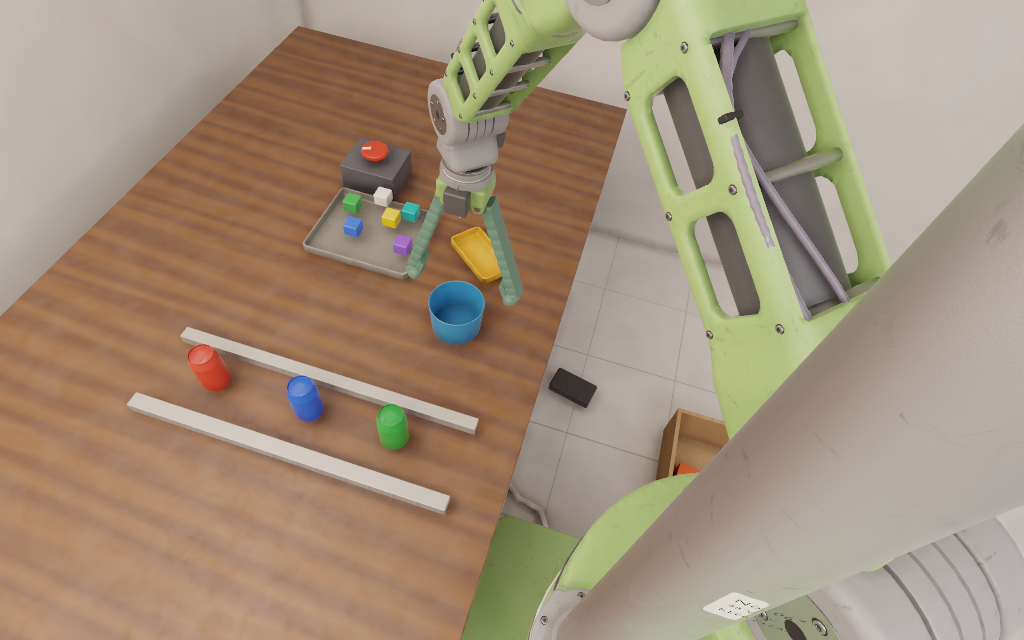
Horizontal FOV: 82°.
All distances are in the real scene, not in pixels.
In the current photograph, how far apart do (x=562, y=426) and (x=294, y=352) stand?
0.997m

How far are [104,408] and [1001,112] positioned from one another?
2.180 m

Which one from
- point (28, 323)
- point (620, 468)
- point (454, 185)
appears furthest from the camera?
point (620, 468)

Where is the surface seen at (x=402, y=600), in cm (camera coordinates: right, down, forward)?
(-15.4, 39.4, 83.4)

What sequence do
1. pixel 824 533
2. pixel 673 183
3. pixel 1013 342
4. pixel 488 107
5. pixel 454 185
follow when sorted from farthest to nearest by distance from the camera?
1. pixel 454 185
2. pixel 488 107
3. pixel 673 183
4. pixel 824 533
5. pixel 1013 342

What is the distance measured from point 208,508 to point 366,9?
162.4cm

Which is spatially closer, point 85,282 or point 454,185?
point 454,185

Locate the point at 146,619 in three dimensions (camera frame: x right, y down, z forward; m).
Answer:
(-0.490, 0.401, 0.795)

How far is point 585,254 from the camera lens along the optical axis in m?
2.266

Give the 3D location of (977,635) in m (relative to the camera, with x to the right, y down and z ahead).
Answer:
(0.251, 0.170, 0.320)

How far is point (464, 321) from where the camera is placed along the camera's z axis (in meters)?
1.108

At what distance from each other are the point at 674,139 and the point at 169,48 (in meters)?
1.455

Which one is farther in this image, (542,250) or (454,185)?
(542,250)

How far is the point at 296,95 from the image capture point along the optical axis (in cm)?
146.9

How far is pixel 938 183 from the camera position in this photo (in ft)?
5.868

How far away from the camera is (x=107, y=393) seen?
97.5 cm

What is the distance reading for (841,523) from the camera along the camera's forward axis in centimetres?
14.4

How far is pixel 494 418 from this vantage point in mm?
1008

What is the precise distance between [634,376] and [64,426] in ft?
4.979

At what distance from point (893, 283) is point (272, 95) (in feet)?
5.234

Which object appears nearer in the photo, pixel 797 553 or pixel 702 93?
pixel 797 553

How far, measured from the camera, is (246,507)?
889 mm

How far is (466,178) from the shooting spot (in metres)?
0.747
